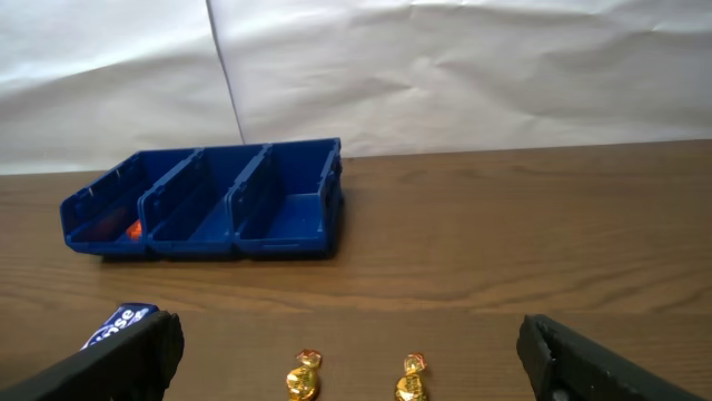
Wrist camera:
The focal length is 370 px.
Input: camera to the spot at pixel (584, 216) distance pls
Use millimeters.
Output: Roughly 413mm
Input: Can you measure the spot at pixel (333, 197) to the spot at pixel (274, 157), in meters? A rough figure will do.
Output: Roughly 0.12m
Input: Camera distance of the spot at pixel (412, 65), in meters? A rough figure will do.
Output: Roughly 0.53m
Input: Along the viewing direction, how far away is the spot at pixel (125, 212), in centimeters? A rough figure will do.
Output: Roughly 47cm
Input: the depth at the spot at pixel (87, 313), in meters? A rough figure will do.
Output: Roughly 0.36m
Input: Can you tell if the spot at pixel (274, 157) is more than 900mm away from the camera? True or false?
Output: False
